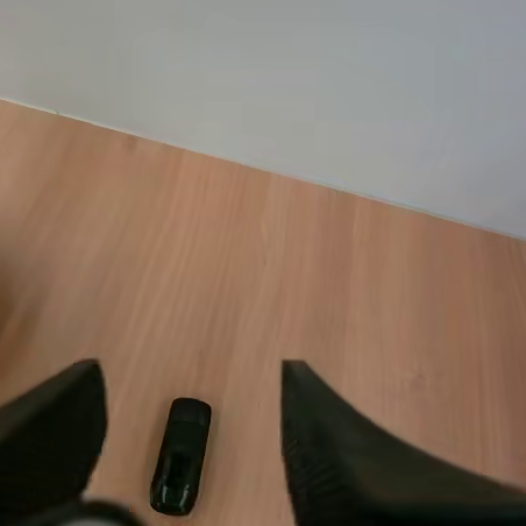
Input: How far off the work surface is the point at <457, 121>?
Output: 10.5 cm
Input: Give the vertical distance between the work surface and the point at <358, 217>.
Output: 0.0 cm
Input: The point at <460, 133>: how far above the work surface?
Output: 9.6 cm
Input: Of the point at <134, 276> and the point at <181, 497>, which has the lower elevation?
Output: The point at <134, 276>
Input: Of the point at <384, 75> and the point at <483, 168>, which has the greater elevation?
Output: The point at <384, 75>
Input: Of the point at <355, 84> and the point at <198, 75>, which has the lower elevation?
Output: The point at <198, 75>
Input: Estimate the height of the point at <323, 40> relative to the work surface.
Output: 13.8 cm
